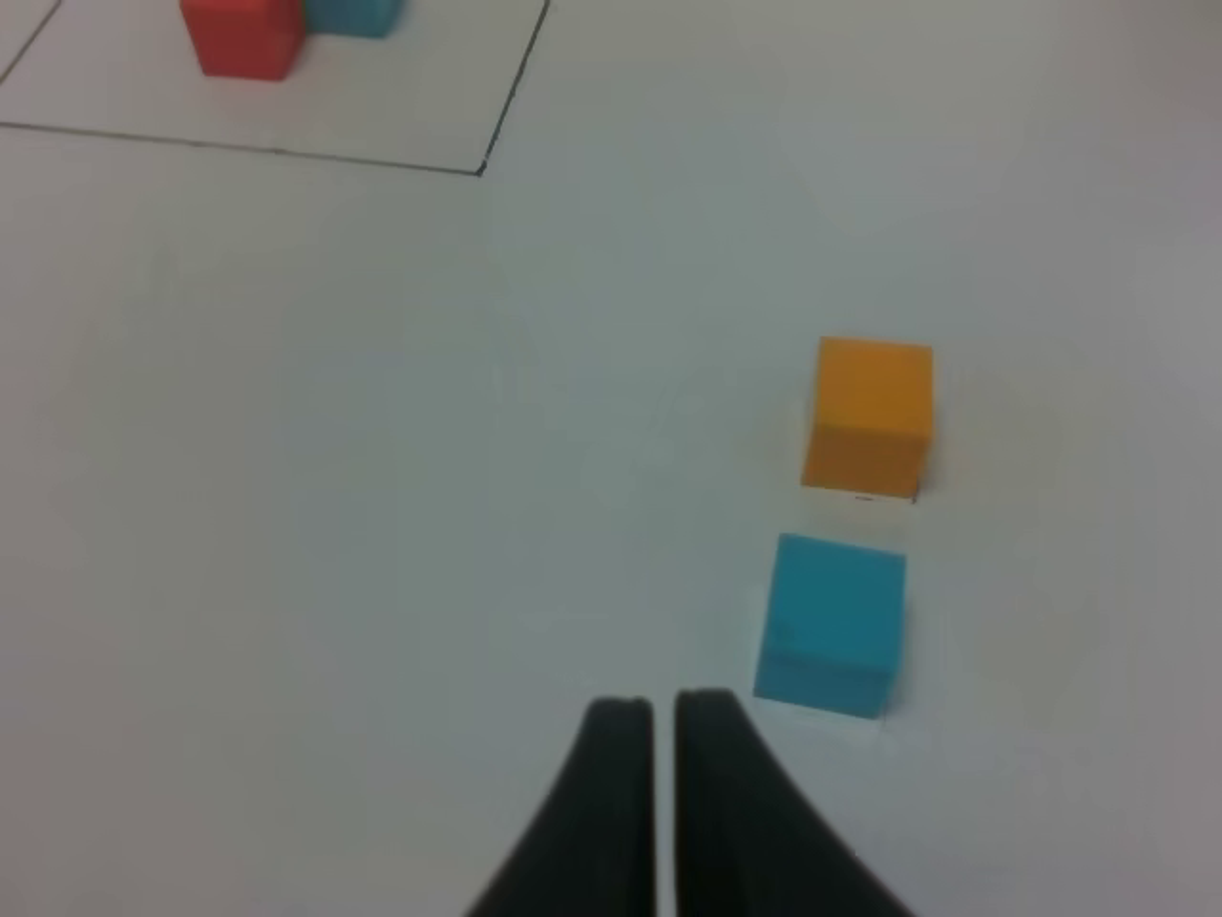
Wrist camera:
Prompt: the cyan-blue block near 833,635, width
I need it in cm. Just the number.
Response: 4.1

Prompt: Set the gripper width for the orange cube near 871,428: how wide is it in cm? Just the number.
Response: 4.0

Prompt: What's the straight distance from the red cube near 249,39 over to the cyan-blue block near 833,635 in cm? Just the number.
Response: 38.9

